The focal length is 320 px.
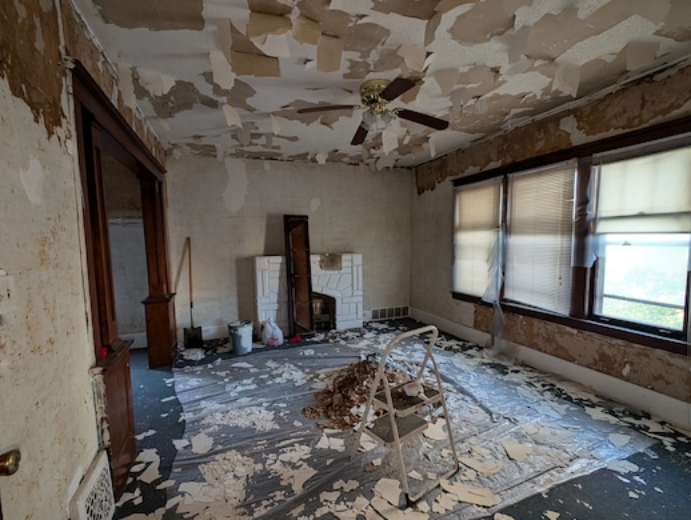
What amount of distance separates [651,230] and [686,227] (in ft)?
0.64

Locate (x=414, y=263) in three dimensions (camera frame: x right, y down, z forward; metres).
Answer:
(1.12, 0.07, 5.35)

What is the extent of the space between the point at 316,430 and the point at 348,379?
2.32 feet

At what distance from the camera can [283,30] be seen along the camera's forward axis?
178cm

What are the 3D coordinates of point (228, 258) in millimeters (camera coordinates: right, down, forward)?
(-1621, -18, 4479)

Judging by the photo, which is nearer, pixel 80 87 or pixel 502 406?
pixel 80 87

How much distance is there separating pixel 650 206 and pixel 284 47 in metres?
2.81

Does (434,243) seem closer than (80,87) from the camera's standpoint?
No

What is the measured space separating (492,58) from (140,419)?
3.63 m

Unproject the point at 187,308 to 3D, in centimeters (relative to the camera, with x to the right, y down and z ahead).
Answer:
(-211, 66, 428)

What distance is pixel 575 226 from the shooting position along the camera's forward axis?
2.91 metres

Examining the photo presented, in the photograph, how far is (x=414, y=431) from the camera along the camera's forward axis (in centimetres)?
177

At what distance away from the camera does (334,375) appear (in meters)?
3.22

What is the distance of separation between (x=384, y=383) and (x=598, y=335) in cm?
225

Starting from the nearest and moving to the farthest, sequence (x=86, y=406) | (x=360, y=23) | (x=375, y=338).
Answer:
1. (x=86, y=406)
2. (x=360, y=23)
3. (x=375, y=338)

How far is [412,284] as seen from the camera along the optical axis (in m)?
5.40

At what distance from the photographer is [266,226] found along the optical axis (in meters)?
4.63

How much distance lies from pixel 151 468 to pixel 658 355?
3592mm

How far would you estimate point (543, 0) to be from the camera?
5.50 ft

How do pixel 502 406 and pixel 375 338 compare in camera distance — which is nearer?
pixel 502 406

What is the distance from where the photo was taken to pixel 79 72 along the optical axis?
1561 millimetres

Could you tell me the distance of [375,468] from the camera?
6.32 feet

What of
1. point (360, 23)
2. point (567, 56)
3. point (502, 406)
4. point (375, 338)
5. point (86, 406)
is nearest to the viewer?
point (86, 406)
